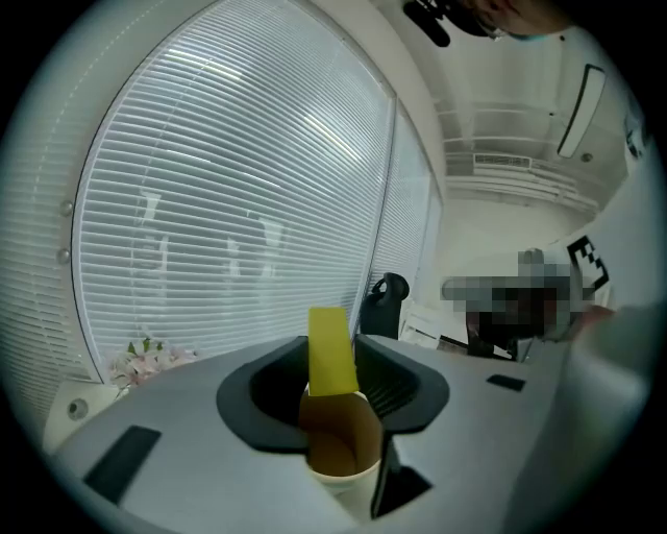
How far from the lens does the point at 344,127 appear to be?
534 mm

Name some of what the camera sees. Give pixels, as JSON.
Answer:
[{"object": "yellow block", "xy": [330, 349]}]

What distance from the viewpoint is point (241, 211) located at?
0.364 metres

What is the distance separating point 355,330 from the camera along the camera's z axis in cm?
89.8

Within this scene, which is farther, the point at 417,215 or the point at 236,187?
the point at 417,215

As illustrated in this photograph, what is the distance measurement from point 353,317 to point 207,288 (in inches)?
29.00

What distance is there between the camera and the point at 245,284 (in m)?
0.413

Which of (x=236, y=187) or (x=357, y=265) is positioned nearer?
(x=236, y=187)

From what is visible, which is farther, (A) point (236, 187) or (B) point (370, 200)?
(B) point (370, 200)

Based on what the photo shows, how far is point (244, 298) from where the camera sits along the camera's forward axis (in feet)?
1.369

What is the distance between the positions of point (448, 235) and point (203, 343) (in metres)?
3.409

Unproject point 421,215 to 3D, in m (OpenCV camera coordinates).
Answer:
(0.905, -0.502, 1.447)

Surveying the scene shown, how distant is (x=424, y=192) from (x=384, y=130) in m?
0.973

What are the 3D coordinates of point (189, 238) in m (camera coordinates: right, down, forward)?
(-0.334, -0.060, 0.287)

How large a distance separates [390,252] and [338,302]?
53.0 cm

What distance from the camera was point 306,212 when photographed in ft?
1.685

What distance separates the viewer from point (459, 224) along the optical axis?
7.930 ft

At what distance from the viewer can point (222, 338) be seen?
1.247 ft
